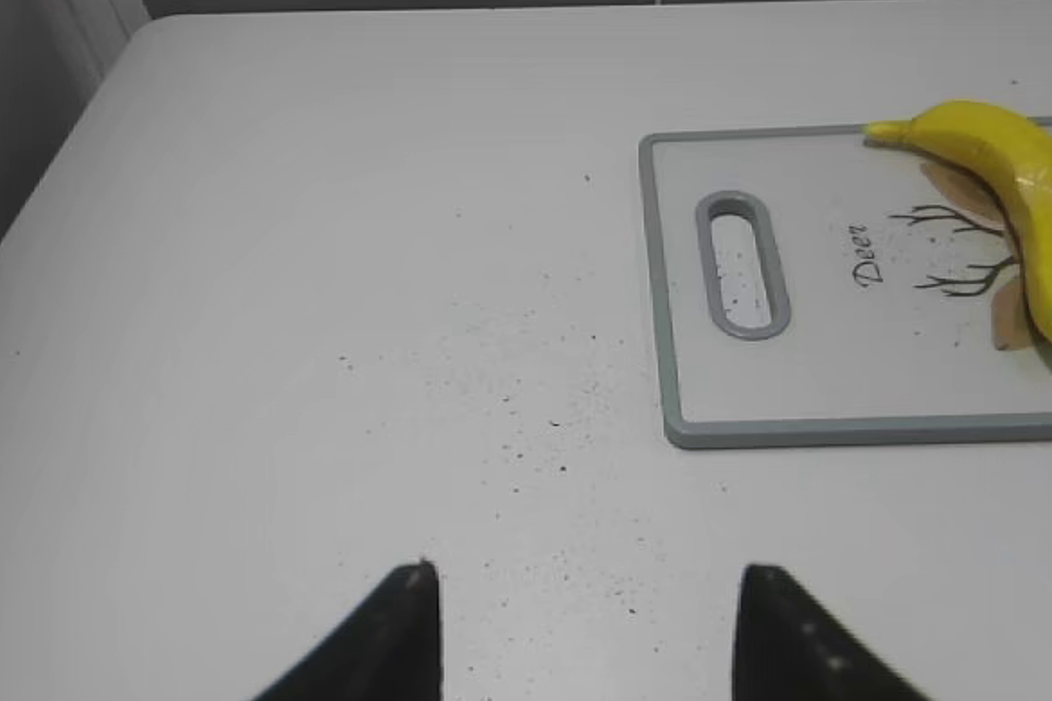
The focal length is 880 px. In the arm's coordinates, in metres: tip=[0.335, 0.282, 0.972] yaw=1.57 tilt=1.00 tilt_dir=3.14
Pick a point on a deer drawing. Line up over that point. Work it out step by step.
Deer drawing: pixel (975, 214)
Spot straight below the gripper: below the picture
Offset right in the picture ~ 0.217 m
Offset up in the picture ~ 0.326 m
Picture right, in the arm's axes = (cos(yaw), sin(yaw)) = (cos(1.57), sin(1.57)) = (0.001, 1.000)
Picture up, in the arm's axes = (-sin(yaw), cos(yaw)) = (-1.000, 0.001)
Move = offset right * picture right + offset up * picture up = 0.217 * (0.001, 1.000) + 0.326 * (-1.000, 0.001) = (-0.326, 0.217) m
Goal = tip + move = (0.335, 0.282) + (-0.326, 0.217) = (0.009, 0.499) m
Length of the move = sqrt((-0.326)**2 + 0.217**2) = 0.392 m
Lined up before moving (within 0.02 m)? 0.392 >= 0.02, so no
